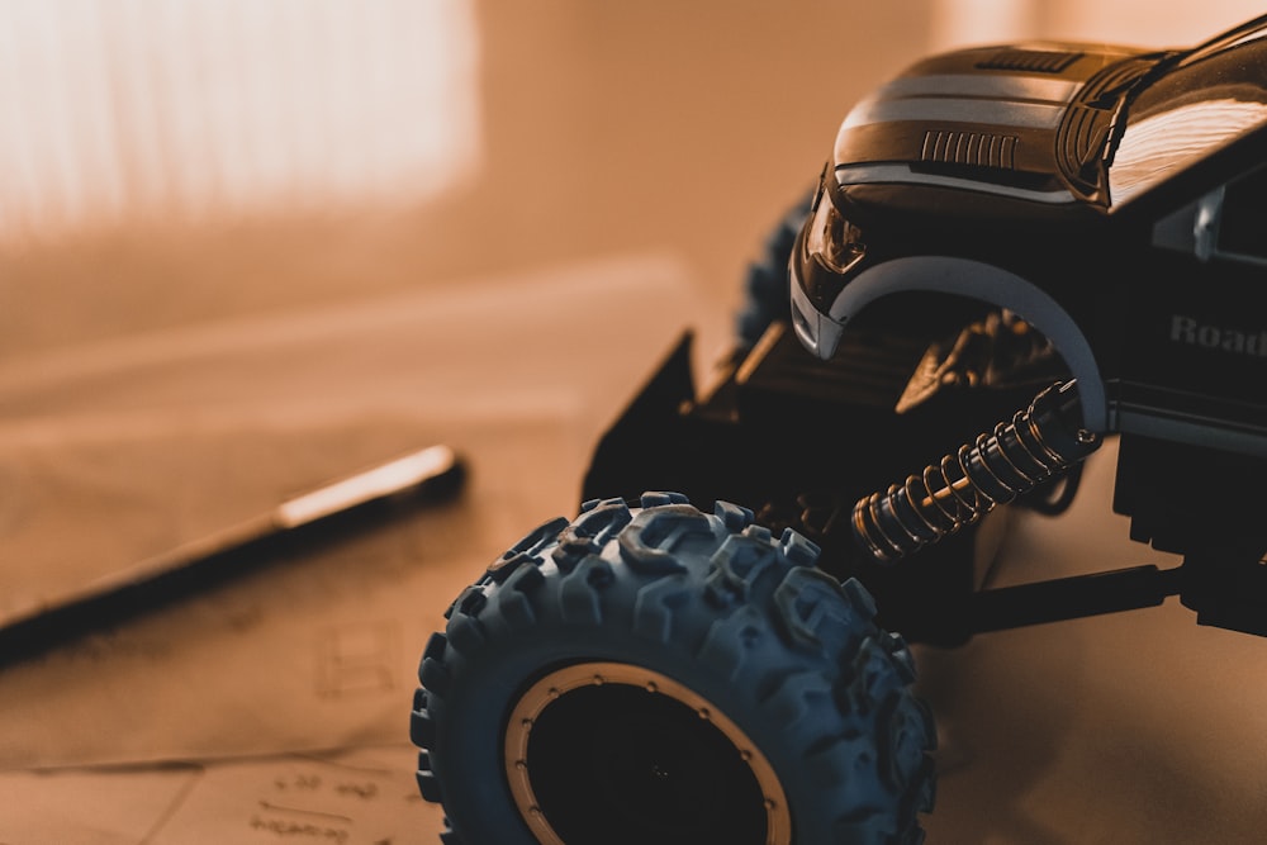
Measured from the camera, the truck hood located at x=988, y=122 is 41.2 cm away.
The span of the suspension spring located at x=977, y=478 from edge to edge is 1.2 cm.
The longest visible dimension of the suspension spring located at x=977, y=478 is 4.6 cm.
